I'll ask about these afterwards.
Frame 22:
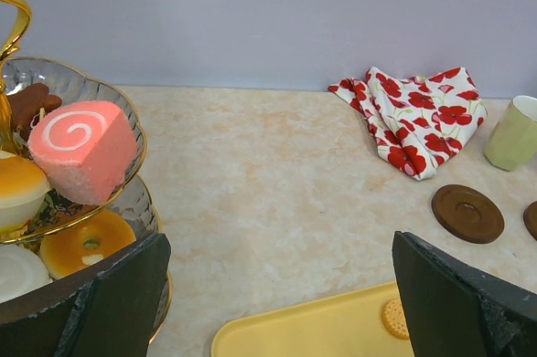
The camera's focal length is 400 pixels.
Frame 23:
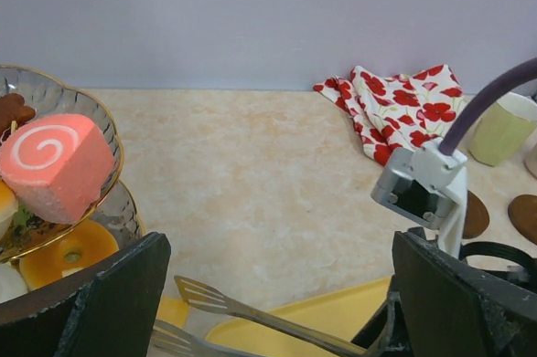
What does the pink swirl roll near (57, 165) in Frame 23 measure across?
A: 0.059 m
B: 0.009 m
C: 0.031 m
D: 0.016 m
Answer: A
